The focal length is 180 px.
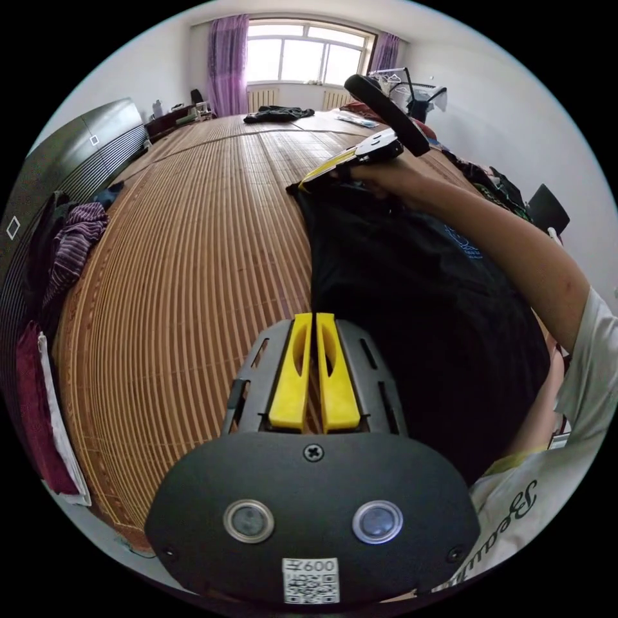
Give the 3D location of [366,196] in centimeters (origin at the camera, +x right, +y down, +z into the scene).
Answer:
(10.8, -23.8, 30.7)

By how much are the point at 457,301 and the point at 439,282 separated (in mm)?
47

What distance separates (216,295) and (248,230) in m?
0.129

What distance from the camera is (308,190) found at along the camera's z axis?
304mm

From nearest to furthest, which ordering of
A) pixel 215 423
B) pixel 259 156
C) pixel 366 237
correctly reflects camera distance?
pixel 215 423, pixel 366 237, pixel 259 156

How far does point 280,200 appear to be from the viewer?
31.5 cm

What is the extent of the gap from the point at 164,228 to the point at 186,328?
23.7cm

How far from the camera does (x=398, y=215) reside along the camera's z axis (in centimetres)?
30.7

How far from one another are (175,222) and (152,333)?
232mm

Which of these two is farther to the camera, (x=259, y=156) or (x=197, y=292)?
(x=259, y=156)

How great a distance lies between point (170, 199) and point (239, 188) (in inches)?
7.04

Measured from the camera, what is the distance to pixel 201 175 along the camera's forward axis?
13.59 inches

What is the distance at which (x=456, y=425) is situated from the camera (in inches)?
6.91

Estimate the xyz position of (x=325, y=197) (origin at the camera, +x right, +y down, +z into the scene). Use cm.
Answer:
(2.5, -22.5, 30.5)

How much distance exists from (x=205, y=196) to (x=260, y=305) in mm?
316

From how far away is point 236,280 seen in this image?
23.5 centimetres

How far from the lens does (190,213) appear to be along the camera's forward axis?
0.285 m

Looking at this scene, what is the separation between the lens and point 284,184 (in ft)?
1.118

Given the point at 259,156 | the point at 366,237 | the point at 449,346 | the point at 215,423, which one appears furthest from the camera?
the point at 259,156

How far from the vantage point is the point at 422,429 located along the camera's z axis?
0.577ft

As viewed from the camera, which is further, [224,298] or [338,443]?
[224,298]

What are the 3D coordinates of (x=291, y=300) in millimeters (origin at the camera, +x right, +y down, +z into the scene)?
(-26, -19, 233)

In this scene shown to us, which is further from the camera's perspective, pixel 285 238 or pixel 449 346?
pixel 285 238
